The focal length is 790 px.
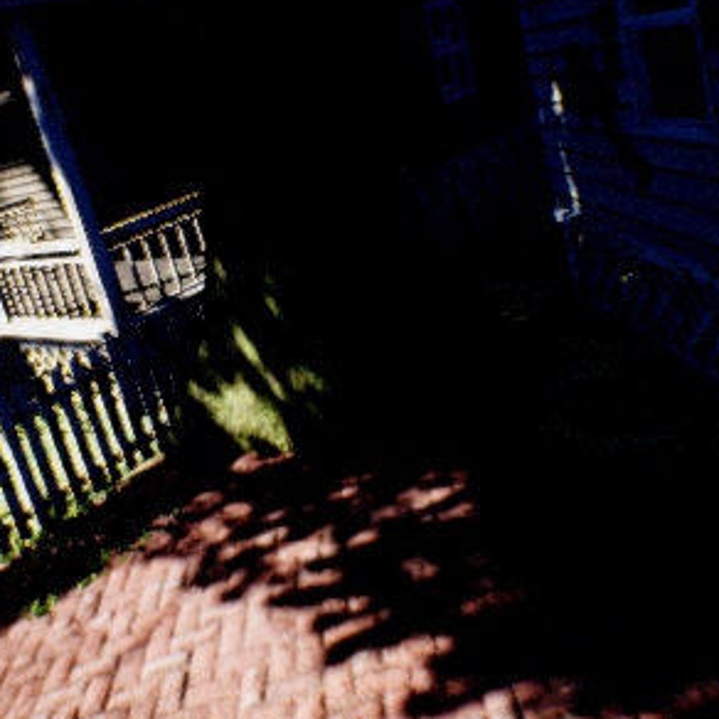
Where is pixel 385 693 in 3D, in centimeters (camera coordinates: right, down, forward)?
(8, 168, 430)

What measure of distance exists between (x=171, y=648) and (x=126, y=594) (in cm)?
79

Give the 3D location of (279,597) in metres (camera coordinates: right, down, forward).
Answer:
(-0.56, 1.49, 5.18)

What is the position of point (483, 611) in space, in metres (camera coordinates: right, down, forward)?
(0.64, 1.38, 4.71)

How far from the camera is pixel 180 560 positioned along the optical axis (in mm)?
5799

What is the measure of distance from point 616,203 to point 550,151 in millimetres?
1379

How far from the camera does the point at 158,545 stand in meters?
6.05

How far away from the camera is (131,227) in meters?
8.22

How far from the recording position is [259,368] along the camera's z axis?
669 centimetres

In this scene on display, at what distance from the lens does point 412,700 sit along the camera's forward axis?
13.9ft

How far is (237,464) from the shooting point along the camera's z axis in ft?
23.0

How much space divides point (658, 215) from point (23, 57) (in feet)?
19.3

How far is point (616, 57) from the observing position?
6145mm

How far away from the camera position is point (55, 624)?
539 cm

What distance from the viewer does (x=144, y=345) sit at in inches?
284

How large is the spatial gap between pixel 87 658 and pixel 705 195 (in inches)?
199
